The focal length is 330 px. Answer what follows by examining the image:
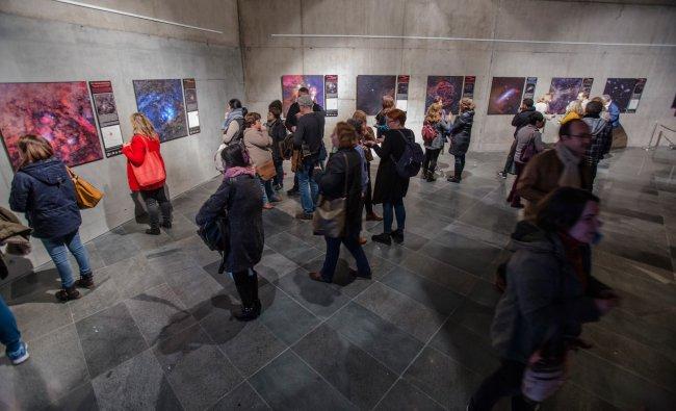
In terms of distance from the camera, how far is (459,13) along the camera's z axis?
30.2 feet

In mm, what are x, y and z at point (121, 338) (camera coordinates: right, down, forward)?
(-2125, 1305, 3246)

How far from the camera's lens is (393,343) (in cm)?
316

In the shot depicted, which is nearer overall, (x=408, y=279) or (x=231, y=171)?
(x=231, y=171)

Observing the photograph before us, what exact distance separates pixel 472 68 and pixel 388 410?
9.93 m

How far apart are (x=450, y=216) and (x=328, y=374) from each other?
3979 mm

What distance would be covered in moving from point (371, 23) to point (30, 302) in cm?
903

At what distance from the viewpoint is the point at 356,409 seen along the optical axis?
101 inches

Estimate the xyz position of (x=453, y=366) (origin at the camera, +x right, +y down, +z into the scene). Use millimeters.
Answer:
(1016, 1412, 2900)

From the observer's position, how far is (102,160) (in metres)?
5.10

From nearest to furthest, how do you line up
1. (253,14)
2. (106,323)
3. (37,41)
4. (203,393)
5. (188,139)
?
(203,393) < (106,323) < (37,41) < (188,139) < (253,14)

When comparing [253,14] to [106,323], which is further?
[253,14]

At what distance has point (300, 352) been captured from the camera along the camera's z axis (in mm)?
3068

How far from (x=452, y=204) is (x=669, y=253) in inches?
124

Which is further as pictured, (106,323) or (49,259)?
(49,259)

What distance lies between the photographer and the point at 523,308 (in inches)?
68.1

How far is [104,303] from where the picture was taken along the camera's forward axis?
12.3 feet

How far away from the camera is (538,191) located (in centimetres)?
310

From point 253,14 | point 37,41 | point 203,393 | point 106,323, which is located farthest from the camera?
point 253,14

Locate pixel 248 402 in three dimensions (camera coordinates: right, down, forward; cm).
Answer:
(-71, 155, 261)

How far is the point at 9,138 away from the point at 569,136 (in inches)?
238

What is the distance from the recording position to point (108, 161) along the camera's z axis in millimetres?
5203

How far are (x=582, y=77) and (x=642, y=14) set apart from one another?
2.40 metres
